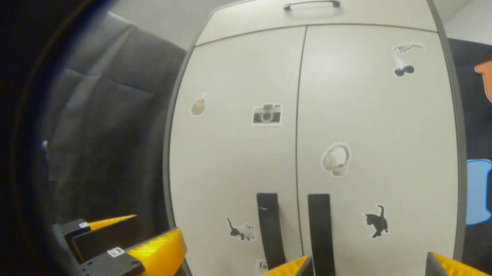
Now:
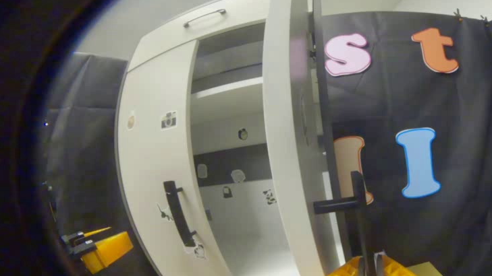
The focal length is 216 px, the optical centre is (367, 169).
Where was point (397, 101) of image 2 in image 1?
hidden
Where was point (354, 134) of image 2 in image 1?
hidden
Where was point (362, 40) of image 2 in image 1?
hidden
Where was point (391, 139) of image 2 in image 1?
hidden
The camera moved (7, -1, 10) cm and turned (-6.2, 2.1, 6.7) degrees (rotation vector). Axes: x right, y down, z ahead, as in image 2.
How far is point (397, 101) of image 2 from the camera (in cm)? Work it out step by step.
Match in image 1: hidden, so can't triangulate
Depth ≈ 33.7 cm
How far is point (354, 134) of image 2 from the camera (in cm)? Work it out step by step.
Match in image 1: hidden, so can't triangulate
Depth ≈ 34.8 cm
